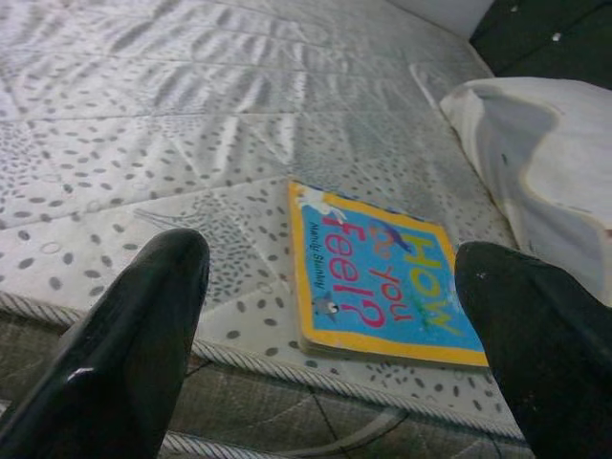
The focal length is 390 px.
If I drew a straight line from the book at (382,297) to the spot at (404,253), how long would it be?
7.2 cm
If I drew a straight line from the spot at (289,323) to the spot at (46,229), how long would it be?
17.2 cm
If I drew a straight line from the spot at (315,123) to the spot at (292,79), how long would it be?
10.9 cm
